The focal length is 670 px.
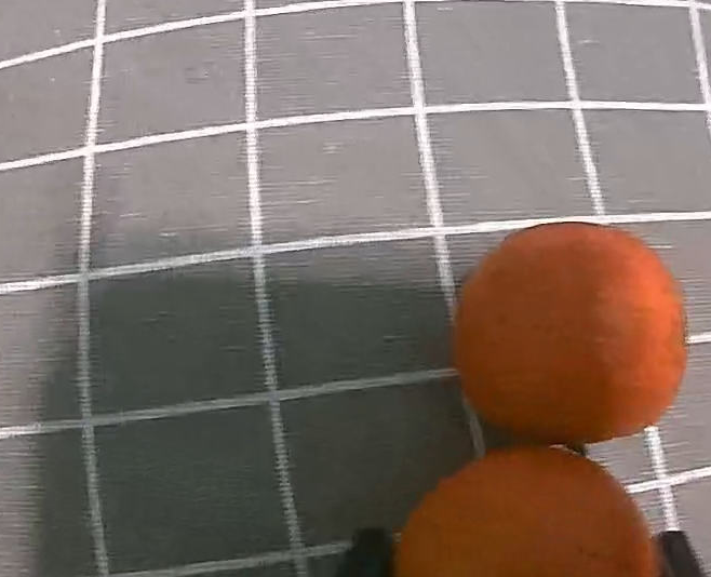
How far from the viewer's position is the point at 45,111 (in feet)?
0.503

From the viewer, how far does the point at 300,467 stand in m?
0.130

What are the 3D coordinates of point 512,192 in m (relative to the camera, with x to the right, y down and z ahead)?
(0.037, -0.023, 0.154)

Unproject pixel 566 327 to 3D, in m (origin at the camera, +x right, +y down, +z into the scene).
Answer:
(0.034, 0.006, 0.103)

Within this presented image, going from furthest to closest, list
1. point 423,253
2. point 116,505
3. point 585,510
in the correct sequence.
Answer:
point 423,253
point 116,505
point 585,510

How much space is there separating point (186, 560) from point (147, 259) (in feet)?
0.210

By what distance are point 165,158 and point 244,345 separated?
50mm

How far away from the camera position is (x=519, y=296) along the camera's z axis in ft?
0.356

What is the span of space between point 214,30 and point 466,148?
7.2cm

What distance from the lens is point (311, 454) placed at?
132 mm

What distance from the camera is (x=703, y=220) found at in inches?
6.05

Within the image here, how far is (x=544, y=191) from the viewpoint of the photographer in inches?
6.08

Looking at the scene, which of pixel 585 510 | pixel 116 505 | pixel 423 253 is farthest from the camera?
pixel 423 253

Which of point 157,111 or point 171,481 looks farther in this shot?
point 157,111

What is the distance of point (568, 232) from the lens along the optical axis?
112 mm

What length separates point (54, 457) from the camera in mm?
126

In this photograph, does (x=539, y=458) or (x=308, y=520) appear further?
(x=308, y=520)

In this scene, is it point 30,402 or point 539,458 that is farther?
point 30,402

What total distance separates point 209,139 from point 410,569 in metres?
0.107

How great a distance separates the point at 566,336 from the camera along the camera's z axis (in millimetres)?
103

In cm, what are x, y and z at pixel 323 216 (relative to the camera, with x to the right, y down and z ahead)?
(-0.7, -1.6, 15.0)

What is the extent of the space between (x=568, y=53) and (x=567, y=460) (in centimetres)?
11.2

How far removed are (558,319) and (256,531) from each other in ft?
0.235
